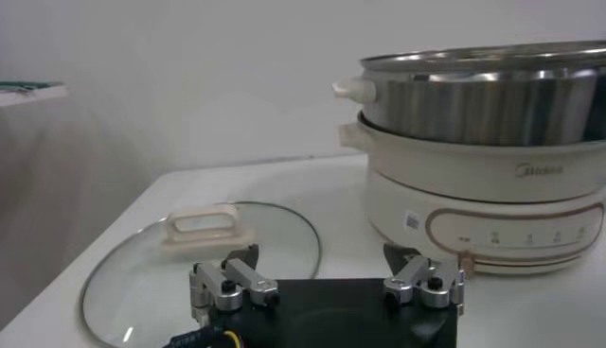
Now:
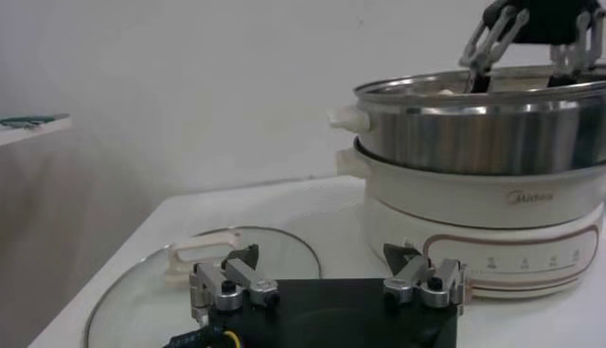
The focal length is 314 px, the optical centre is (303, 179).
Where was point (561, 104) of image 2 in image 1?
[577, 71]
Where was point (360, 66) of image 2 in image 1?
[365, 43]
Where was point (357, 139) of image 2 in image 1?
[361, 113]
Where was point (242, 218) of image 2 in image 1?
[241, 194]
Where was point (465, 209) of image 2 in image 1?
[470, 182]
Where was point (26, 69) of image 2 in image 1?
[18, 35]
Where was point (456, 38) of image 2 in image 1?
[465, 15]
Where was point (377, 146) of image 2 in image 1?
[382, 116]
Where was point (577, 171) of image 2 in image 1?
[589, 143]
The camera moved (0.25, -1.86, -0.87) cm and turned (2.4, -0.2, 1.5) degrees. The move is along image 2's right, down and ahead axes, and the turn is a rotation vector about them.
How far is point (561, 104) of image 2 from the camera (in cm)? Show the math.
In image 1: (577, 71)
Lens distortion: small
Corrected for the turn = (577, 71) rotated by (-2.4, 0.2, -1.5) degrees = (572, 78)
Disparity in y = 78 − 104 = -26 px
Pixels from centre = 78 − 179 = -101 px
Depth = (focal length × move down − pixels from centre × move ahead) / disparity = (314 × (-1.86) − (-101) × (-0.87)) / (-26) = (-584.04 − 87.87) / (-26) = -671.91 / (-26) = 25.8 cm
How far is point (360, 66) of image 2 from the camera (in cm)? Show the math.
In image 1: (365, 43)
Lens distortion: small
Corrected for the turn = (365, 43) rotated by (-2.4, 0.2, -1.5) degrees = (362, 57)
Disparity in y = 57 − 66 = -9 px, too small to triangulate
Estimated depth ≈ 66.2 cm
